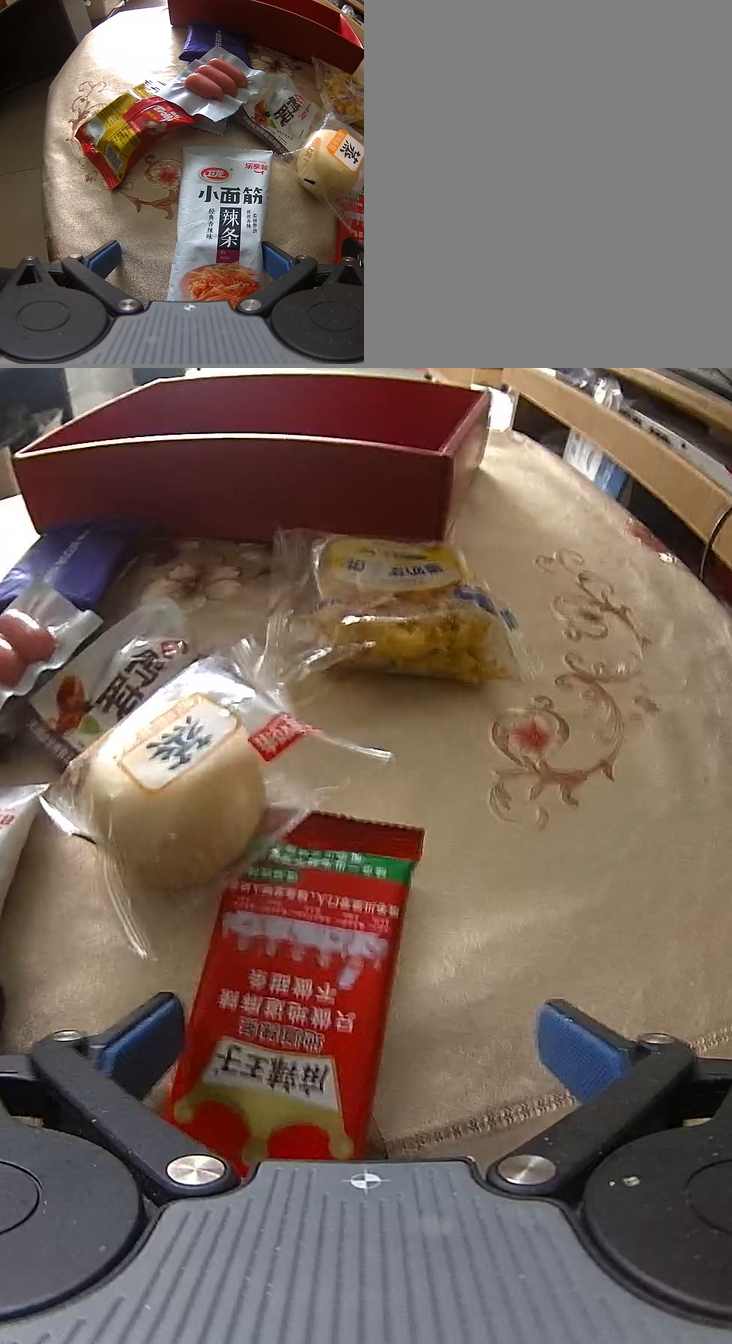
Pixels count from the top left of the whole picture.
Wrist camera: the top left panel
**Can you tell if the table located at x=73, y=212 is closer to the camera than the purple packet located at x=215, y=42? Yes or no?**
Yes.

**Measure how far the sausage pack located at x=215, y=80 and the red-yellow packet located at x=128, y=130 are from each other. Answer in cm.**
8.4 cm.

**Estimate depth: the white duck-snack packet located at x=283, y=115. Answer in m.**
0.171 m.

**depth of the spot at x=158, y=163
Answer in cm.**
16.6 cm.

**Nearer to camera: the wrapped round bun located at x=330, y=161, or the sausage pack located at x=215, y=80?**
The wrapped round bun.

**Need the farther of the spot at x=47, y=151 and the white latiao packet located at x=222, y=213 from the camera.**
The spot at x=47, y=151.

